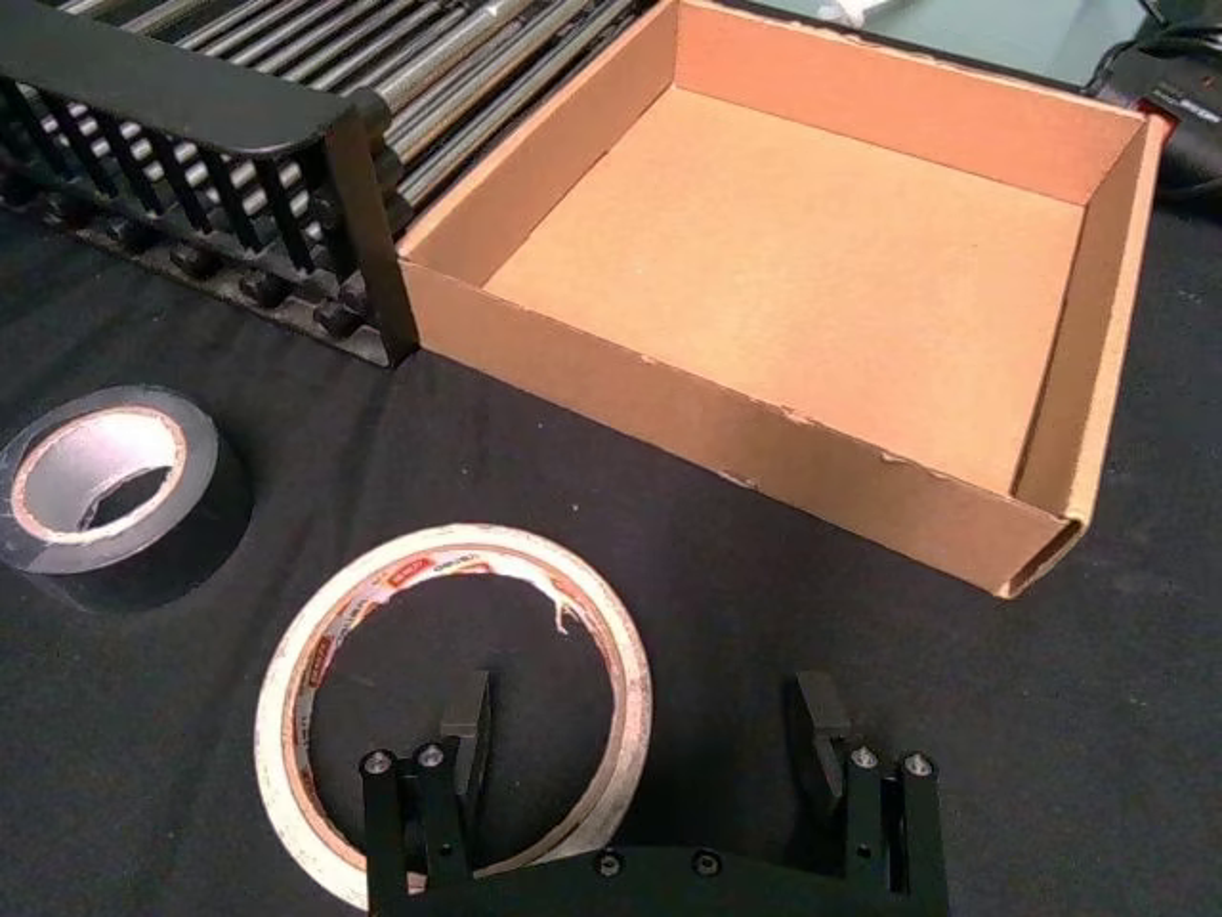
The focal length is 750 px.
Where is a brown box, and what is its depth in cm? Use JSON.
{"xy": [724, 430], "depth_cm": 20.9}
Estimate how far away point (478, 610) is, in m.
0.198
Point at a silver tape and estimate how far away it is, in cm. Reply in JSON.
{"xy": [201, 520], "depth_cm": 19.1}
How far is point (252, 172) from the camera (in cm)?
29.3
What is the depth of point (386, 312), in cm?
22.8
